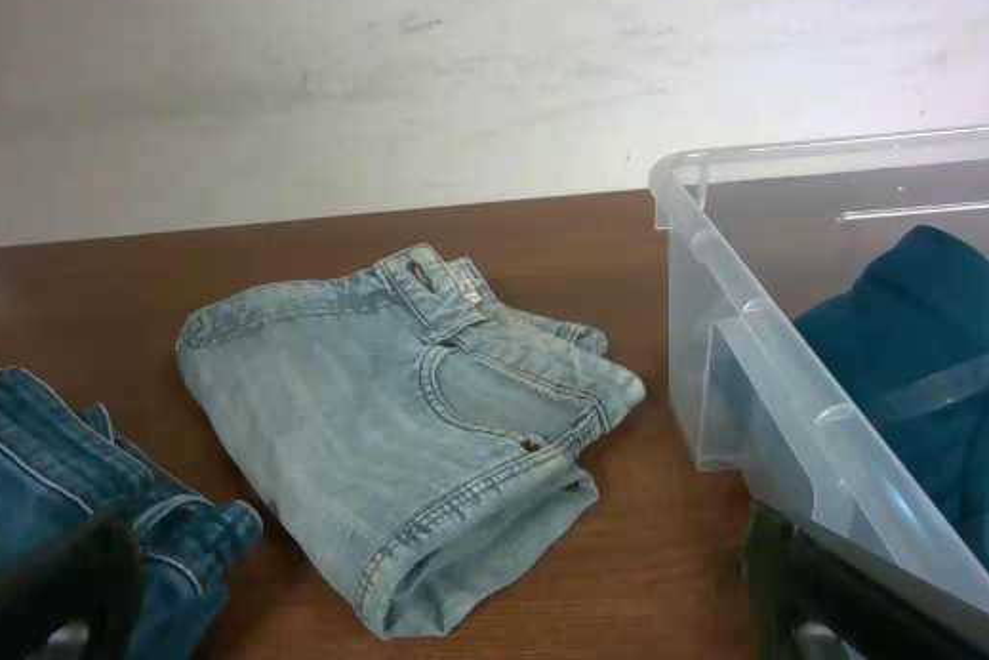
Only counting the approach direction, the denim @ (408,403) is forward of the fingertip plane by 208 mm.
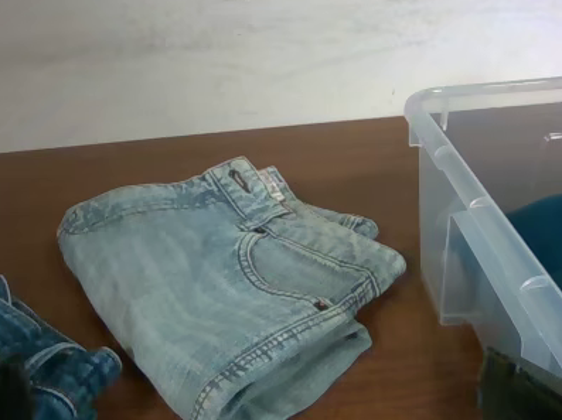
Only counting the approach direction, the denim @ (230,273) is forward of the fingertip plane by 210 mm.
